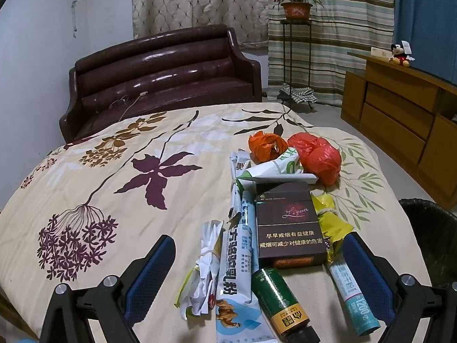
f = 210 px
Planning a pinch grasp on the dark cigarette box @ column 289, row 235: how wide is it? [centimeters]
5.4 centimeters

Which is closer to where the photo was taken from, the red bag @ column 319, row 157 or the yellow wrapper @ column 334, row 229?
The yellow wrapper

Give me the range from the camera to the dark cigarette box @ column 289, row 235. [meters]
0.165 meters

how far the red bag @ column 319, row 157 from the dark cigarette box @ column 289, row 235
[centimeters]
10.6 centimeters

